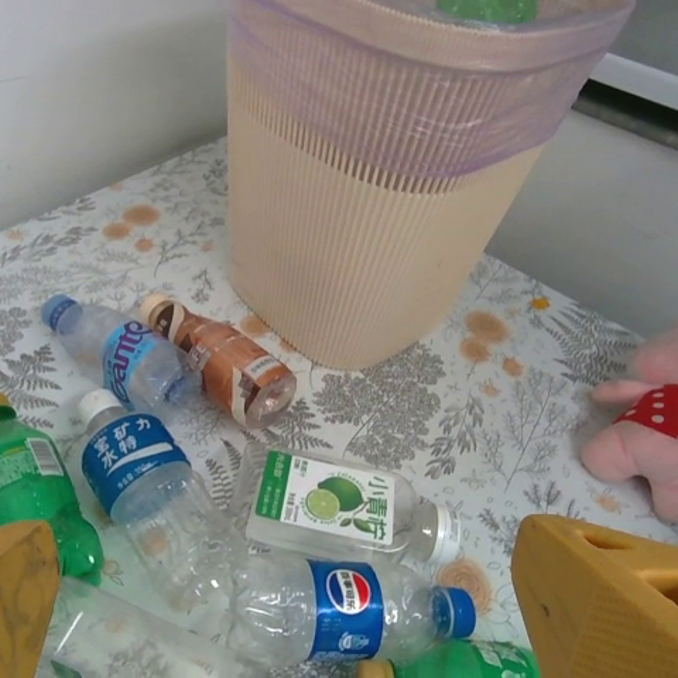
fingertip closer (the blue label at pixel (346, 586) or the pink plush toy): the blue label
the green bottle at pixel (456, 657) side relative to gripper (left/right): right
gripper-frame vertical shift to the green bottle at pixel (456, 657): down by 0.225 m
camera depth of the green bottle at pixel (456, 657): 0.312 m
